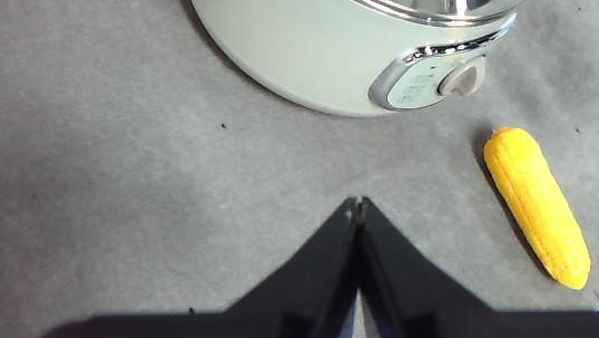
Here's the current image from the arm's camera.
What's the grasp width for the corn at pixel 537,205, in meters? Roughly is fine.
Approx. 0.04 m.
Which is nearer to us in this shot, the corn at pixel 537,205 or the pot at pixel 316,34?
The pot.
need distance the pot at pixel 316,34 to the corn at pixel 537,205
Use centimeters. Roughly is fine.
Approx. 23 cm.
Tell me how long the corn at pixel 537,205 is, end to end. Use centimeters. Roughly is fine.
Approx. 14 cm.
